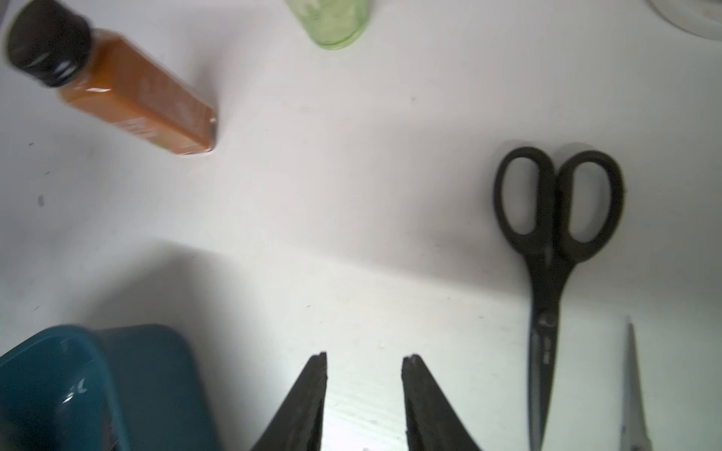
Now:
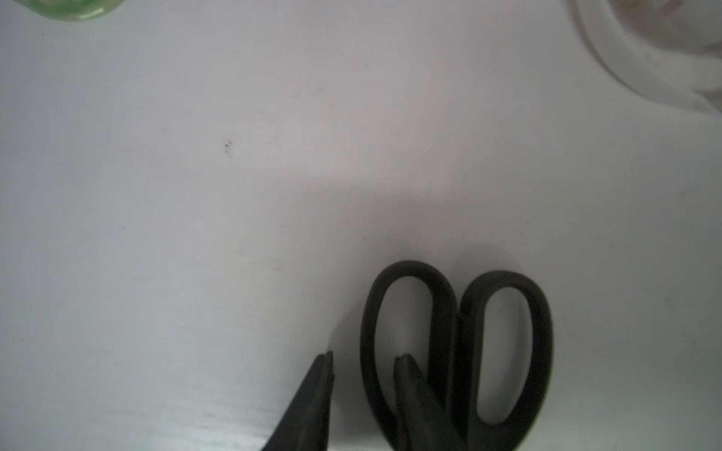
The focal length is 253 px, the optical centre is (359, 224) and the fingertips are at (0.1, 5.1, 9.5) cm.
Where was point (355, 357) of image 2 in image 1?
[489, 206]
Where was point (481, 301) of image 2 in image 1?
[571, 167]
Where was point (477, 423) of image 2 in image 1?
[570, 239]
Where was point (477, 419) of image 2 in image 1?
[569, 237]
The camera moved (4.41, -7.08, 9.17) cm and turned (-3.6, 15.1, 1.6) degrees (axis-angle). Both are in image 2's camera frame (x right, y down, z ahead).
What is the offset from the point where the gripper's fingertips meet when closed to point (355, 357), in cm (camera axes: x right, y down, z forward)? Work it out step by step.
Match in image 1: (489, 206)
Lens distortion: small
Corrected for the turn = (489, 206) rotated by (3.6, -15.1, -1.6) degrees = (413, 190)
Disparity in y = 190 − 357 = -167 px
Pixels from centre = 190 − 224 = -34 px
Depth = (focal length × move down − pixels from centre × move ahead) ÷ disparity = (253 × (-7.08) − (-34) × 9.17) ÷ (-167) = (-1791.24 − (-311.78)) ÷ (-167) = -1479.46 ÷ (-167) = 8.9 cm
Right of the camera ≈ -0.1 cm
Down from the camera ≈ 4.3 cm
From the fingertips = (right, down, depth) − fingertips = (-0.1, 4.3, 8.9) − (0.1, 5.1, 9.5) = (-0.2, -0.8, -0.6) cm
Would the fingertips close on that exact spot? yes
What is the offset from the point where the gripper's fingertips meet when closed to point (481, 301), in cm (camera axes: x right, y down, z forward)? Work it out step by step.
Match in image 1: (571, 167)
Lens distortion: small
Corrected for the turn = (571, 167) rotated by (3.6, -15.1, -1.6) degrees = (477, 156)
Disparity in y = 156 − 301 = -145 px
Pixels from centre = 156 − 224 = -68 px
Depth = (focal length × move down − pixels from centre × move ahead) ÷ disparity = (253 × (-7.08) − (-68) × 9.17) ÷ (-145) = (-1791.24 − (-623.56)) ÷ (-145) = -1167.68 ÷ (-145) = 8.1 cm
Right of the camera ≈ 3.9 cm
Down from the camera ≈ 2.3 cm
From the fingertips = (right, down, depth) − fingertips = (3.9, 2.3, 8.1) − (0.1, 5.1, 9.5) = (3.8, -2.8, -1.4) cm
Would the fingertips close on that exact spot? no
